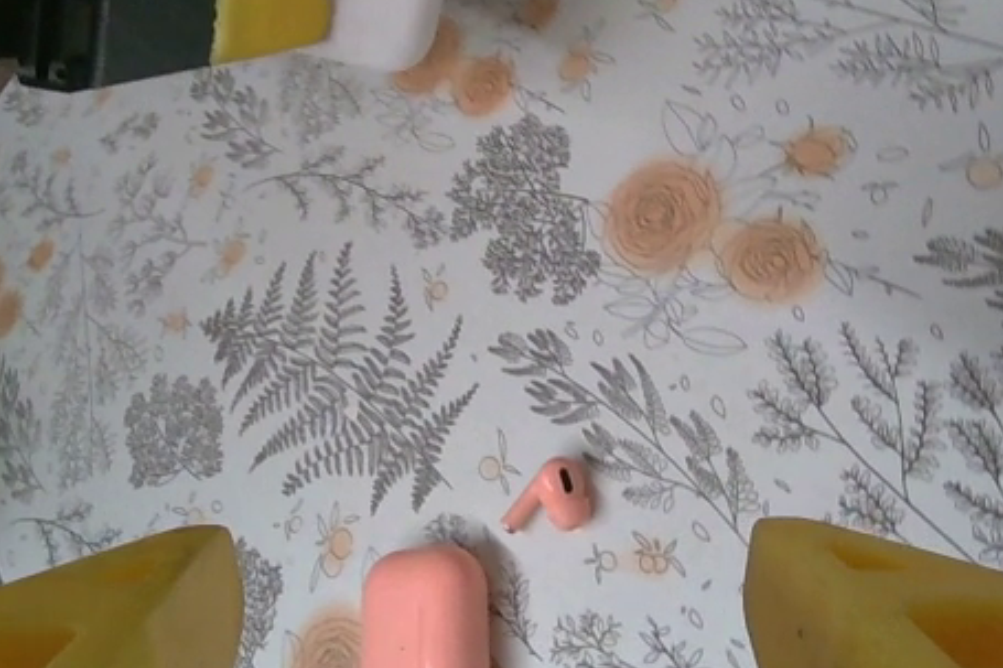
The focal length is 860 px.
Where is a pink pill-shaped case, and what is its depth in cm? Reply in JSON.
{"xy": [424, 662], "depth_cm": 25.6}
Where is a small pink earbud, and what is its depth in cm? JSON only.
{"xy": [561, 488], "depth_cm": 26.4}
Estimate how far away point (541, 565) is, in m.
0.27
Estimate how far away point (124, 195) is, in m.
0.48
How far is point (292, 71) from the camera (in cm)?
43.8
